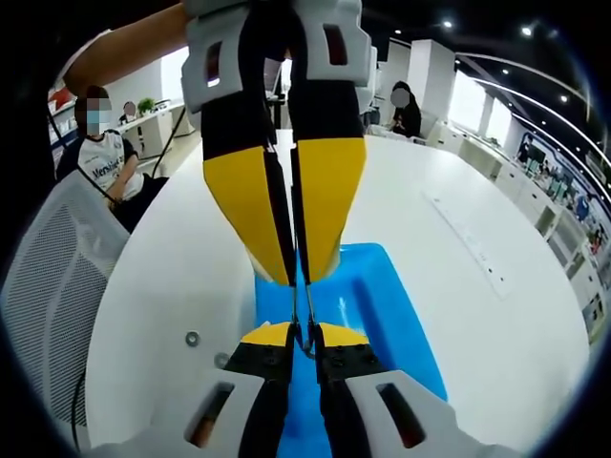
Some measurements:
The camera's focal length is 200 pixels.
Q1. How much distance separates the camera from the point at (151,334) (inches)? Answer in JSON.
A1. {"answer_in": 5.6}

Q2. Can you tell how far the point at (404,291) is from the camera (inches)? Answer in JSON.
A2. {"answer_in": 5.8}

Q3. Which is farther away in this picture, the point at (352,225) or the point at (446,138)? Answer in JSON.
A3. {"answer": "point at (446,138)"}

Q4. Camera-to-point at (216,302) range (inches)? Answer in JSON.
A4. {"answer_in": 7.3}

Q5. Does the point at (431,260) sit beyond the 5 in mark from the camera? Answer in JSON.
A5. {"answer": true}

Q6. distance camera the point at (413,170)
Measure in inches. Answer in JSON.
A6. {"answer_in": 19.6}

